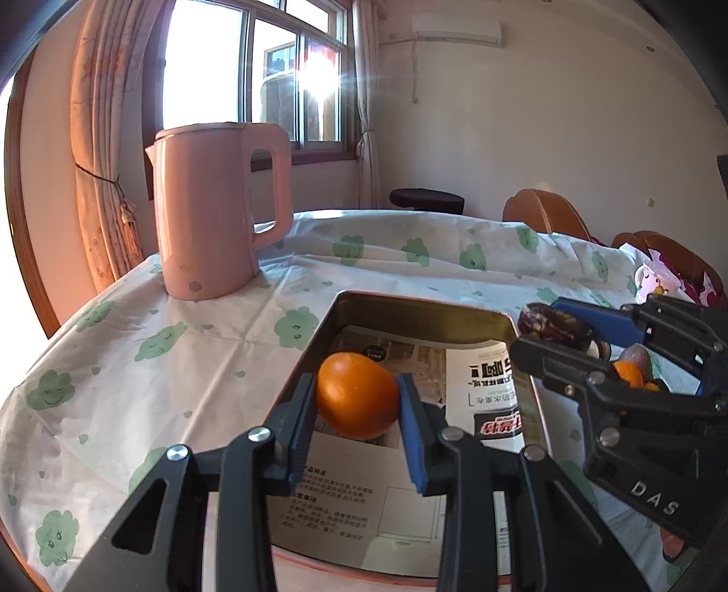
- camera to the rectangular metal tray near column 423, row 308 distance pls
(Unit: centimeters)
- Approx. 22.7 centimeters.
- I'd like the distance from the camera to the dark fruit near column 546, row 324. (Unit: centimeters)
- Approx. 10.2 centimeters.
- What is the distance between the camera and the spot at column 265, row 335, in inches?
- Approx. 9.9 inches.
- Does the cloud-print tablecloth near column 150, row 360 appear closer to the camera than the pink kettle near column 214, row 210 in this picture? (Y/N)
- Y.
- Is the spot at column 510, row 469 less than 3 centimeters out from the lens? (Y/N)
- N.
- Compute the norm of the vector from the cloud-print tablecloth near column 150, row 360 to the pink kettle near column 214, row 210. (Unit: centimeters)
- Approx. 18.2 centimeters.
